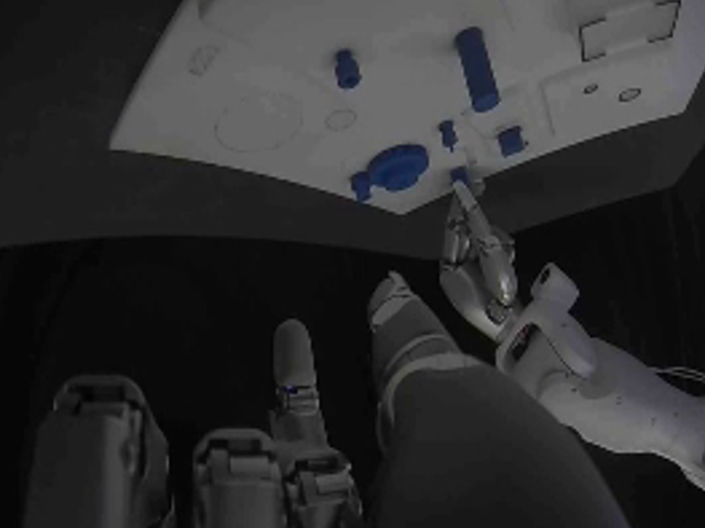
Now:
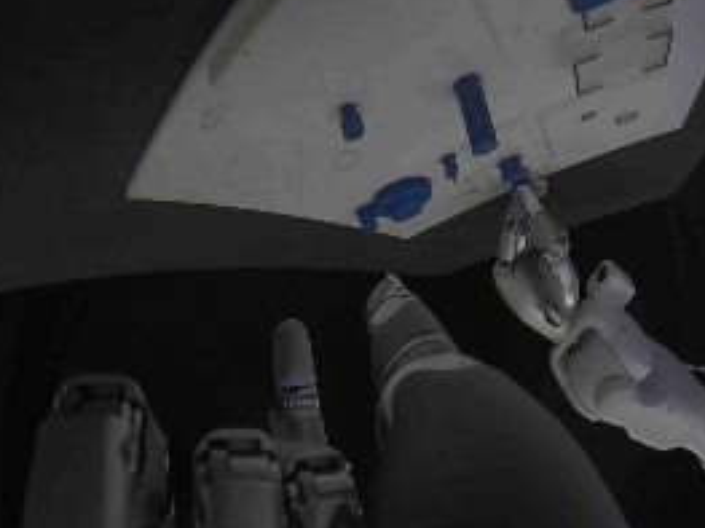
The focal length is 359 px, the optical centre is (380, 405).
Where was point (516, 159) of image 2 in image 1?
[515, 131]
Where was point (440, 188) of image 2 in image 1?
[437, 159]
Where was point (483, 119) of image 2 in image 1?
[486, 75]
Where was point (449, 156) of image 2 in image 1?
[446, 124]
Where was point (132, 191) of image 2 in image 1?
[116, 141]
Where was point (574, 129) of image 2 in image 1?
[576, 104]
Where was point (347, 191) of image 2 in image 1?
[340, 155]
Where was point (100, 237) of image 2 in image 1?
[83, 192]
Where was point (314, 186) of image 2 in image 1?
[307, 147]
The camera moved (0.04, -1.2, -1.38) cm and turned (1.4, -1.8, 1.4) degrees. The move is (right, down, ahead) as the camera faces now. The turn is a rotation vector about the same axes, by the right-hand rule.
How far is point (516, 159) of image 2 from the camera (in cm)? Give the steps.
In image 1: (515, 131)
Lens distortion: too large to triangulate
Depth by eye ≈ 30.2 cm
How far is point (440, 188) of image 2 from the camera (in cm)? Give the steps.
In image 1: (437, 159)
Lens distortion: too large to triangulate
Depth by eye ≈ 36.3 cm
